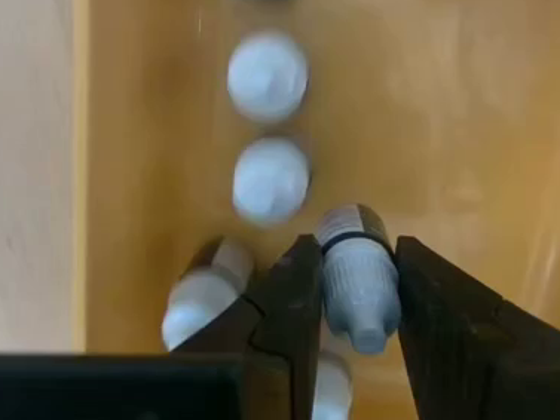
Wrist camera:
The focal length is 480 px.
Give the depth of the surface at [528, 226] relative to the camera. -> 6 in.
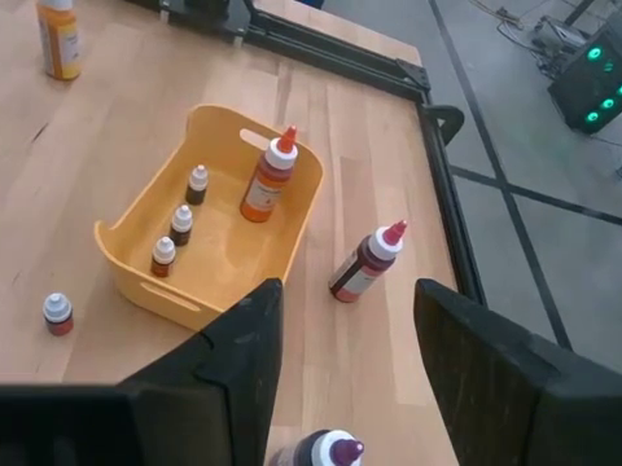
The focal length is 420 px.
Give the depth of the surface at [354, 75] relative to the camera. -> 27 in.
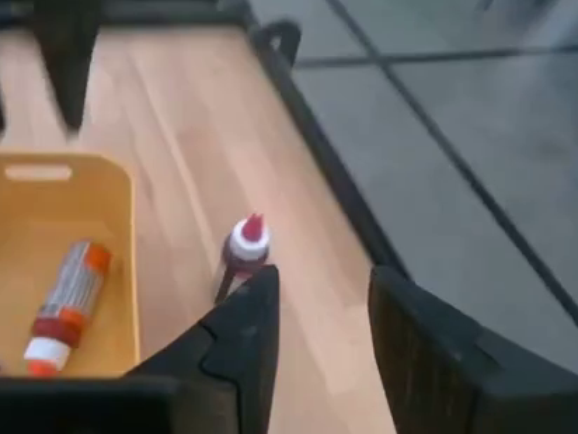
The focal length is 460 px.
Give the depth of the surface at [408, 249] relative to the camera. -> 63 in.
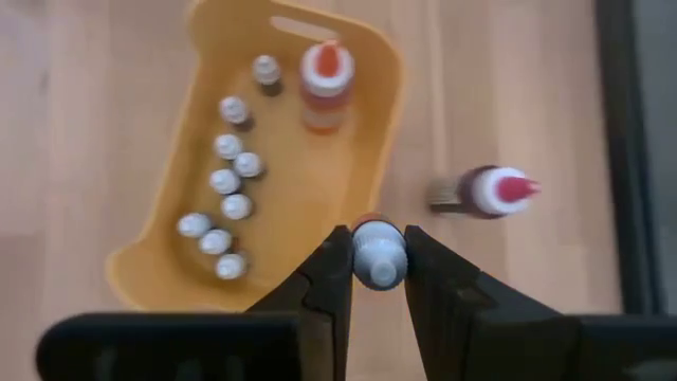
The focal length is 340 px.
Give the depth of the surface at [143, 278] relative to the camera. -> 8 in.
